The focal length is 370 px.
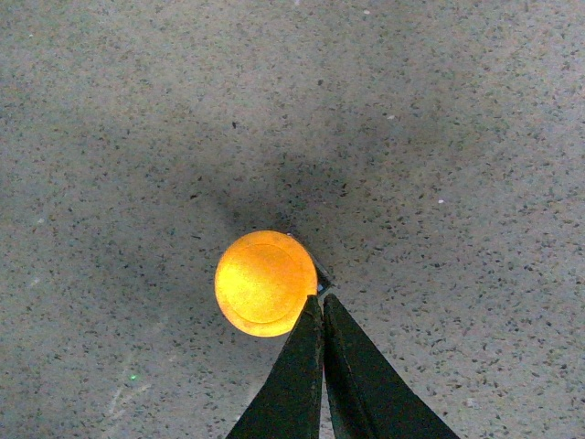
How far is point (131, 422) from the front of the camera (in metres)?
0.210

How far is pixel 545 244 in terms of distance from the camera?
0.183m

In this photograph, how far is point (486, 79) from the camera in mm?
199

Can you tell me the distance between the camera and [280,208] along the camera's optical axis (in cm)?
21.0

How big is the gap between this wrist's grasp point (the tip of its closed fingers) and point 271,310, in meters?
0.032

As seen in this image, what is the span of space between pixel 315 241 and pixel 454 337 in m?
0.087

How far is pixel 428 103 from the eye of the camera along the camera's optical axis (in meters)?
0.202

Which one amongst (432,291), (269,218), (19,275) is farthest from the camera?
(19,275)

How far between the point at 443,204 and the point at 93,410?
234 mm

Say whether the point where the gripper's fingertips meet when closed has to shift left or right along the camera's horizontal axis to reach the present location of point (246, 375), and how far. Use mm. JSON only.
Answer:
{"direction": "left", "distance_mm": 34}

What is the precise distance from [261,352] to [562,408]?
0.149 meters

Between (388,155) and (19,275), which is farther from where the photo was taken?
(19,275)

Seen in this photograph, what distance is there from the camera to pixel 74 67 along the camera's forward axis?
0.247 metres

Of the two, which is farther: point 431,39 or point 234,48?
point 234,48

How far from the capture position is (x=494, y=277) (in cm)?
18.5

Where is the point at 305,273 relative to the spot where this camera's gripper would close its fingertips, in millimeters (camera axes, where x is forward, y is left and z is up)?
(27, 3, 5)

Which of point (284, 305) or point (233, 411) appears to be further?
point (233, 411)

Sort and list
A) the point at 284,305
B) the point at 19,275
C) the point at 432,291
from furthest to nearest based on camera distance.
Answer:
1. the point at 19,275
2. the point at 432,291
3. the point at 284,305

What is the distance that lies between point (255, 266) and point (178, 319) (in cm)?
10.7

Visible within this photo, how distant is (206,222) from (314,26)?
0.136m

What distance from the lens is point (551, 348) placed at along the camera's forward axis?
6.92 inches

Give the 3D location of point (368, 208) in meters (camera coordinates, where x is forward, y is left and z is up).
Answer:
(0.201, -0.042, 0.009)

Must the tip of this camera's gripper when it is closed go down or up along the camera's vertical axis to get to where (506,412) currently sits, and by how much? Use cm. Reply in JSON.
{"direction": "down", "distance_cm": 6.9}

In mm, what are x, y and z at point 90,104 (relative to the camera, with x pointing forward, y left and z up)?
(240, 135, 79)

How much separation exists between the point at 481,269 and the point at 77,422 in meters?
0.247

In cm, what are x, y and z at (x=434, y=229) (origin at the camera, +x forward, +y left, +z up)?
(19.3, -7.6, -0.3)

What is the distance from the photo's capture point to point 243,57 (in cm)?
22.6
